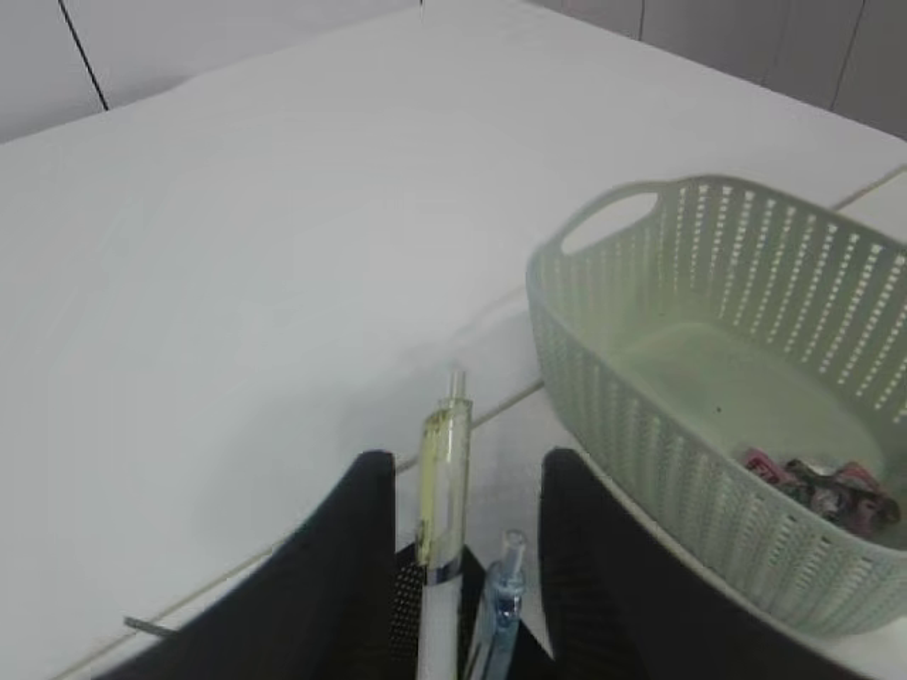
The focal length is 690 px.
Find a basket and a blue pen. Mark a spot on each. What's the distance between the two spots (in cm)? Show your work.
Basket: pixel (668, 424), depth ≈ 26.3 cm
Blue pen: pixel (499, 581), depth ≈ 19.0 cm
Offset in the image plane ≈ 7.5 cm
Depth offset = 26.3 - 19.0 = 7.3 cm
Total distance = sqrt(offset in the image plane^2 + depth offset^2) = sqrt(7.5^2 + 7.3^2) = 10.5 cm
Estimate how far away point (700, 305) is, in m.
0.419
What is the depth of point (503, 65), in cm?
75.1
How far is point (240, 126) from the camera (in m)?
0.683
